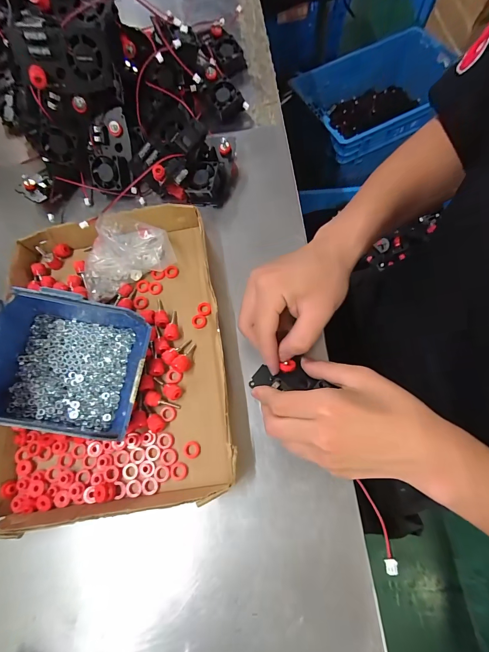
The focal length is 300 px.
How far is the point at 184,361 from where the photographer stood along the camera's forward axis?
31.0cm

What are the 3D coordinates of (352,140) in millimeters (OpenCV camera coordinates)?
(357, -618, 1082)

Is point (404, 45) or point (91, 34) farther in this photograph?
point (404, 45)

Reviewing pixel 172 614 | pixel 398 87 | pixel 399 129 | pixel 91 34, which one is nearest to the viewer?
pixel 172 614

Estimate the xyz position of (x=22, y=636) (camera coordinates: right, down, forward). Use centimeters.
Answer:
(-19.1, 26.8, 23.7)

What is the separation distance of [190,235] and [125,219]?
0.080 metres

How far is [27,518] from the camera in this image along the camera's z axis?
258mm

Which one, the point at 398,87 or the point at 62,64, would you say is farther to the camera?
the point at 398,87

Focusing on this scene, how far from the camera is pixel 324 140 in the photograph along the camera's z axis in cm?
116.6

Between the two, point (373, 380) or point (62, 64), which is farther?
point (62, 64)

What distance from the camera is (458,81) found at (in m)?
0.292

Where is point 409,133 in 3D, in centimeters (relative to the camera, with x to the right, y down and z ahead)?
(57.9, -67.5, 115.0)

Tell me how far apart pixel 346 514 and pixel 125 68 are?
56.4 cm

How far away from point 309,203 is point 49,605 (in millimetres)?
1076

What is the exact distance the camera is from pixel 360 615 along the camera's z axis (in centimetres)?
23.3

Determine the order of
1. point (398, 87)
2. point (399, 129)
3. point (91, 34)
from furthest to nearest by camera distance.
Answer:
point (398, 87), point (399, 129), point (91, 34)

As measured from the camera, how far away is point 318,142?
1.171m

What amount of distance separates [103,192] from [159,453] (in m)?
0.344

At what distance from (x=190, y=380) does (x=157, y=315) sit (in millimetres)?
81

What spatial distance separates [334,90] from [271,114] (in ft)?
3.484

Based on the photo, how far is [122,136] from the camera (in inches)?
15.64

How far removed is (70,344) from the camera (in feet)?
1.042

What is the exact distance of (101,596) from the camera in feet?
0.835
